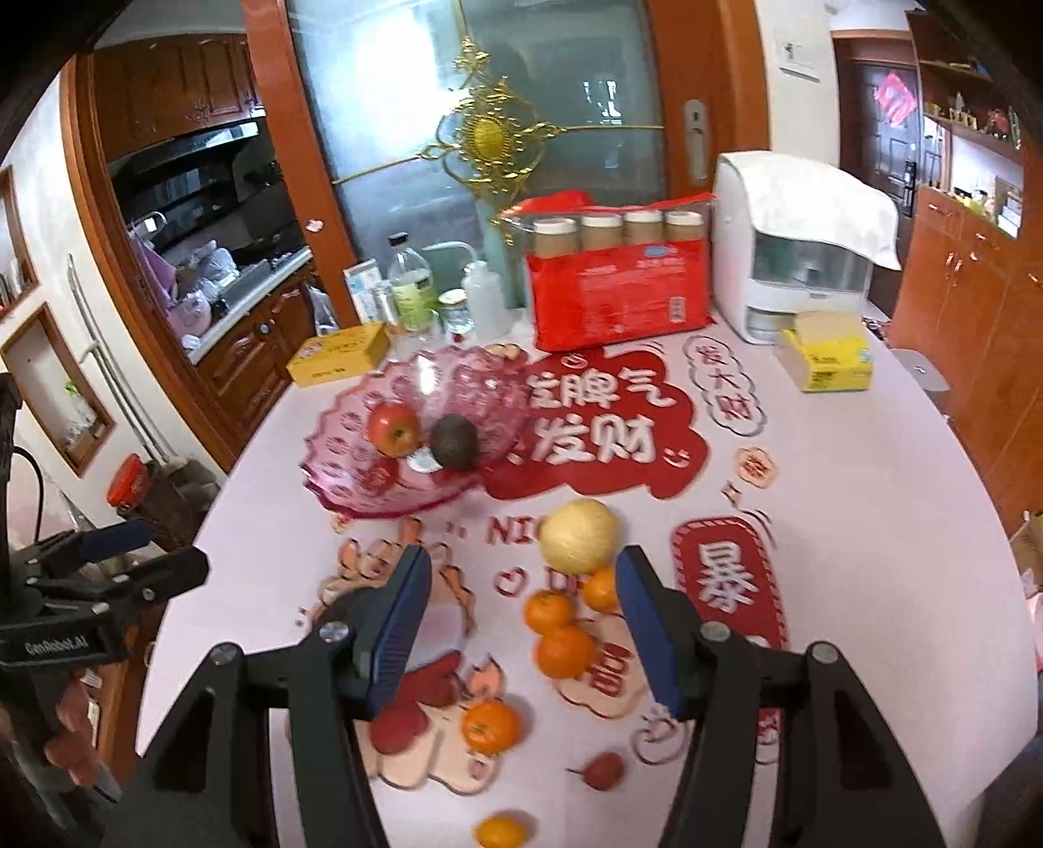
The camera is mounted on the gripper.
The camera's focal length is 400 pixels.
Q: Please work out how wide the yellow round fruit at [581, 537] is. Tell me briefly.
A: About 69mm.
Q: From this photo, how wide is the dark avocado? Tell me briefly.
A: Best guess: 56mm.
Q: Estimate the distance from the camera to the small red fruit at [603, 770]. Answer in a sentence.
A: The depth is 201mm.
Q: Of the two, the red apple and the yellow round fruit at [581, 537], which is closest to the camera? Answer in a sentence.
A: Pretty sure it's the yellow round fruit.
